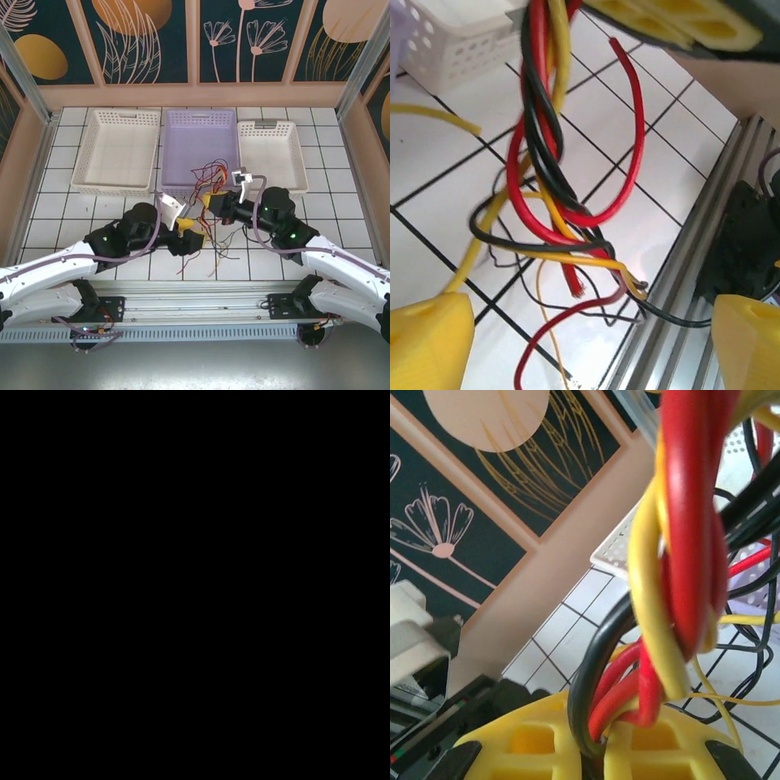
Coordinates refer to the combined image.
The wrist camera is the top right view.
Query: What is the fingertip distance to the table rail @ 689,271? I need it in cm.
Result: approx 28.8 centimetres
